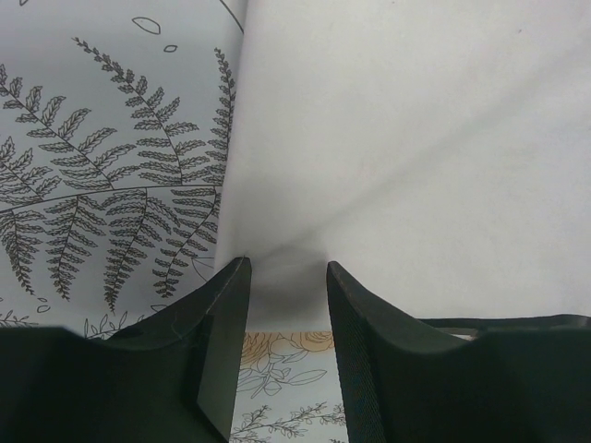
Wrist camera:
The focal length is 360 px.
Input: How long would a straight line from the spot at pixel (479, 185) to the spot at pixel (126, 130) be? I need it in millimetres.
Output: 139 millimetres or so.
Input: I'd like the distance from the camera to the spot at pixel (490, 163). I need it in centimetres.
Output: The camera is 14.6 centimetres from the spot at pixel (490, 163).
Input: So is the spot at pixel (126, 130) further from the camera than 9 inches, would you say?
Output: No.
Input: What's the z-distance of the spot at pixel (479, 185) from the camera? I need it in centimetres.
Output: Close to 15.0 centimetres.
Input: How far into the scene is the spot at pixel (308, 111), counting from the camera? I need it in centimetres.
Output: Maybe 13.1 centimetres.
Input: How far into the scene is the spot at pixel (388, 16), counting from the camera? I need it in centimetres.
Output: It's 12.2 centimetres away.
